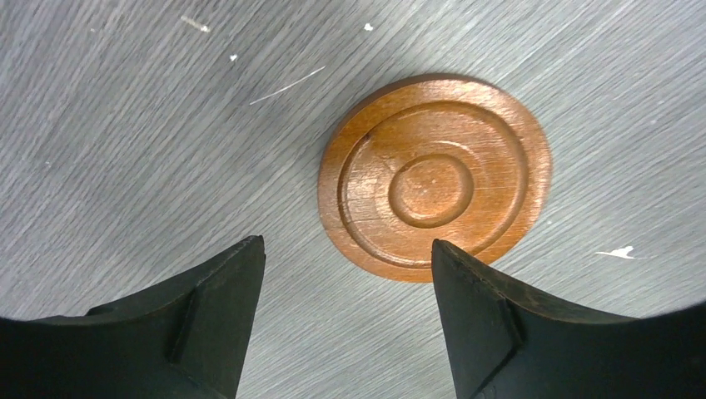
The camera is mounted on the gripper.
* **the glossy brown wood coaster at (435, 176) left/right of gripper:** right
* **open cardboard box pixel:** Not in view
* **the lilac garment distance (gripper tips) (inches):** No lilac garment visible
